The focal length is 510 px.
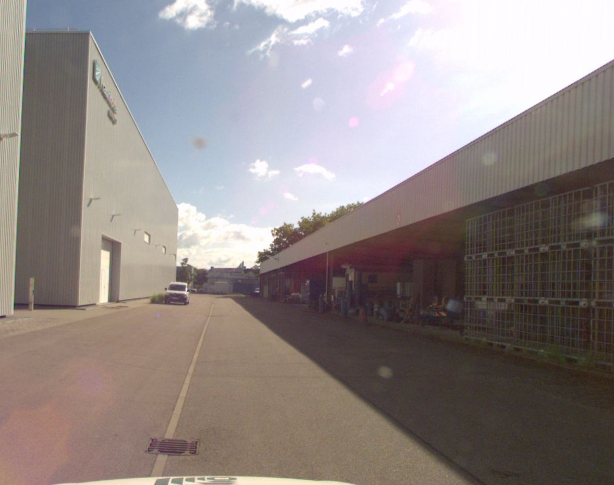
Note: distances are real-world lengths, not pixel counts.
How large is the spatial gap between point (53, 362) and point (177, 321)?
12.6 m

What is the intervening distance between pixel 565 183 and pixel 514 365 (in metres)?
10.8

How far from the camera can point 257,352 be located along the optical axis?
11922 mm

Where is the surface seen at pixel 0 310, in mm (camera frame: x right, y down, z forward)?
(-10149, 2152, 14839)

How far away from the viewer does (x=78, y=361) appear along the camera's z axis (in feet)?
28.6

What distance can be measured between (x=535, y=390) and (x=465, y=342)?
275 inches

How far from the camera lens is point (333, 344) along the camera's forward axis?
1426 centimetres

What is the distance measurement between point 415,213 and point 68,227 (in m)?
16.7

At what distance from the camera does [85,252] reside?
25.2m

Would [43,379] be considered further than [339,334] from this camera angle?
No

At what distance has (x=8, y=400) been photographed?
5540 millimetres

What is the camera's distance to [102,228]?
95.8 feet

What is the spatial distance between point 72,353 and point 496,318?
10.8 m

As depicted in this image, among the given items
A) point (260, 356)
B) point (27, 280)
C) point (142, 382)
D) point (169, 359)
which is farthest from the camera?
point (27, 280)

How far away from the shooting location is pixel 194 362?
10.2 metres

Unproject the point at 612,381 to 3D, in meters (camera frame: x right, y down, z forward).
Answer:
(4.77, 2.29, 9.50)

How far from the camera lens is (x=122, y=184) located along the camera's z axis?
1383 inches

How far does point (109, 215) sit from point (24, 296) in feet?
29.1

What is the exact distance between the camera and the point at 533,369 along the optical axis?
10.9m

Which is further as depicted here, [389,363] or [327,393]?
[389,363]

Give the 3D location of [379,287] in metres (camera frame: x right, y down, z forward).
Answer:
(4.33, 3.05, 35.41)

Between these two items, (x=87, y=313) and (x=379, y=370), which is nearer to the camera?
(x=379, y=370)

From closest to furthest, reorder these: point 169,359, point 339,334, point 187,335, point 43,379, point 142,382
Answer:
1. point 43,379
2. point 142,382
3. point 169,359
4. point 187,335
5. point 339,334
